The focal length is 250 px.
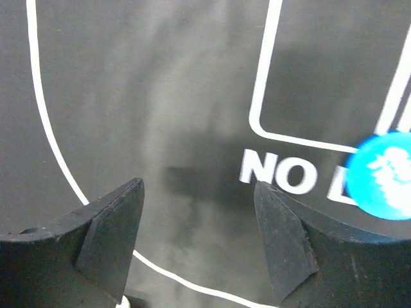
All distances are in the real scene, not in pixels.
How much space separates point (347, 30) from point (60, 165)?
207 millimetres

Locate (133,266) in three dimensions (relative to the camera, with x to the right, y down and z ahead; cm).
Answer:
(-5.7, 9.1, 20.2)

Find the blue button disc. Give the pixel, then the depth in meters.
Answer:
[383,176], 0.140 meters

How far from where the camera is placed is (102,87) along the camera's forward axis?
16.7cm

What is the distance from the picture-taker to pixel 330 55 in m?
0.132

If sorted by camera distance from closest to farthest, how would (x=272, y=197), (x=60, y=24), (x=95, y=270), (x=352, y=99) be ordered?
(x=95, y=270) → (x=272, y=197) → (x=352, y=99) → (x=60, y=24)

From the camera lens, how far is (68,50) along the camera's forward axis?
0.165 metres

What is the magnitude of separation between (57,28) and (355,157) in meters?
0.200

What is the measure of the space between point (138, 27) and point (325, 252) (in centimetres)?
15.1

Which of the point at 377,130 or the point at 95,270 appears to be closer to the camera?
the point at 95,270

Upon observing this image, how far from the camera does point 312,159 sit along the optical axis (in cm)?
14.8

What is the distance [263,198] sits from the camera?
129 millimetres

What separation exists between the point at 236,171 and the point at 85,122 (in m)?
0.110

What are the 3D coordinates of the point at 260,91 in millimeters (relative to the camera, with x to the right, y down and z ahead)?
(32, -35, 145)

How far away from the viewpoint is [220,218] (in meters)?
0.173

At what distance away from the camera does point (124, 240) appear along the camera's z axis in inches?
4.51

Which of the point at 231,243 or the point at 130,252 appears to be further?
the point at 231,243

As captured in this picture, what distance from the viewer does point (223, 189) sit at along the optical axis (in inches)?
6.55
